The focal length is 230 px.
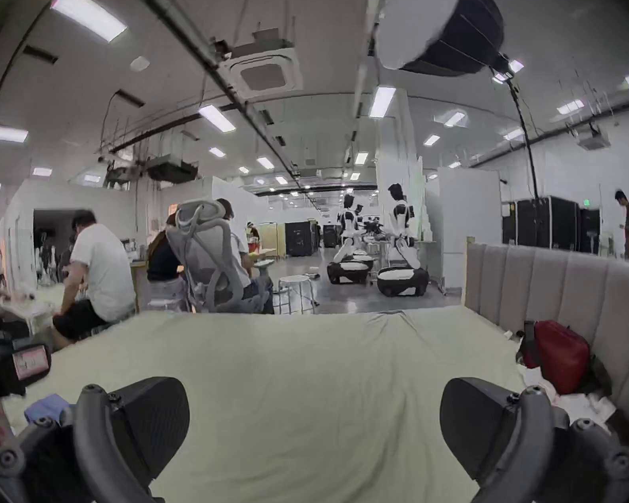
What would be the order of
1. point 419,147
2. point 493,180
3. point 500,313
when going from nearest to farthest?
point 500,313 < point 493,180 < point 419,147

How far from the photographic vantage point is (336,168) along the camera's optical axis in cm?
798.6

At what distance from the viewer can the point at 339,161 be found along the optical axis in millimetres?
7896

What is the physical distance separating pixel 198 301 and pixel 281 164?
7.428 metres

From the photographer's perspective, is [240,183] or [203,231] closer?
[203,231]

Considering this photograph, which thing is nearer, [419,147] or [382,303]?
[382,303]

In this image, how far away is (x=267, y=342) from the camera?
2.733 feet

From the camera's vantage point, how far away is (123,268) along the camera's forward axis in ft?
4.059

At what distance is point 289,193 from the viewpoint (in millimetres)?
7922

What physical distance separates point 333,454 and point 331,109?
756.0 cm

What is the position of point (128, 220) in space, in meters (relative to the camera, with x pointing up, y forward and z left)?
(1.140, 5.792, 6.116)

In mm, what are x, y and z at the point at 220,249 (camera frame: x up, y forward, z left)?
(17, 1284, 563)

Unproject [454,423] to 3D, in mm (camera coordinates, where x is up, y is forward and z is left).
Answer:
(-73, 66, -61)

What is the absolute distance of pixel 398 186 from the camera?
115.46 inches

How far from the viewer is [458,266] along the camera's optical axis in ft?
8.975

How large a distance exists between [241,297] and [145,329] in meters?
0.652

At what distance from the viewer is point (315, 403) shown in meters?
0.476

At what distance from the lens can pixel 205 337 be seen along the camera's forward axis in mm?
874

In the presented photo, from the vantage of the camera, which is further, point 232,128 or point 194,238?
point 232,128

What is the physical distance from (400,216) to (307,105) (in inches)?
211.58

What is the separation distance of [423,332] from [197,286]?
1285 mm

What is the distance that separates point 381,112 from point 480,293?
4420 millimetres

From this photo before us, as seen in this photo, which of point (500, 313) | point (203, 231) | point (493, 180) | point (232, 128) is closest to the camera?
point (500, 313)
